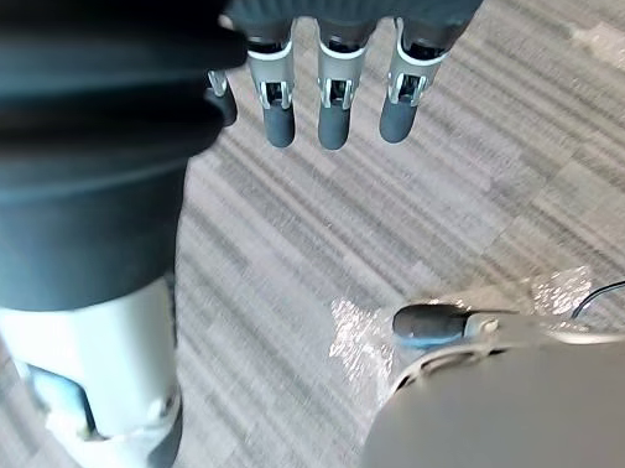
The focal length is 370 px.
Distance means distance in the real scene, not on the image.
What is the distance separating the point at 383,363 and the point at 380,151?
0.342m

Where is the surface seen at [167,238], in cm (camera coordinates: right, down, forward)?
(-2.6, 0.1, 6.8)

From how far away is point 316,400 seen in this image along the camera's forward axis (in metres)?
0.610

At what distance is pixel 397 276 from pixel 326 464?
0.322m

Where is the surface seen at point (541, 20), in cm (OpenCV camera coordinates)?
(36.1, -33.7, 58.5)

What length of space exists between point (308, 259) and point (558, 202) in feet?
1.283

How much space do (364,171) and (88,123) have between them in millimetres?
596

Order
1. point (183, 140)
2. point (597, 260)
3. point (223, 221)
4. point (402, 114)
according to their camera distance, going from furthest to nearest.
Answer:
point (223, 221) > point (597, 260) > point (402, 114) > point (183, 140)

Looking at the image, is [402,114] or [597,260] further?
[597,260]

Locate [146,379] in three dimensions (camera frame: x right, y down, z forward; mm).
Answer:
(-32, 28, 73)

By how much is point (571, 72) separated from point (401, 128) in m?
0.574

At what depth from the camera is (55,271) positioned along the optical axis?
5.7 cm

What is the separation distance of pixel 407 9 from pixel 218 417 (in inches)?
27.61

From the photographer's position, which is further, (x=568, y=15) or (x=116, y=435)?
(x=568, y=15)

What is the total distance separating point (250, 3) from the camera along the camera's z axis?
0.219 feet

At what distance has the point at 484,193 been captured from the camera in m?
0.582

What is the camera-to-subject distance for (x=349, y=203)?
24.64 inches

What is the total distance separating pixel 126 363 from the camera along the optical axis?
0.227 feet

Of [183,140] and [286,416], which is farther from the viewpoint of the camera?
[286,416]

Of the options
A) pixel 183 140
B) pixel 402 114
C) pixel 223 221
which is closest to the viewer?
pixel 183 140

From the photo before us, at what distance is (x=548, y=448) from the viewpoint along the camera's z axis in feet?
0.506

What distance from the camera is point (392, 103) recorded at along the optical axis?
0.506ft

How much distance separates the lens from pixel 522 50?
0.586 meters
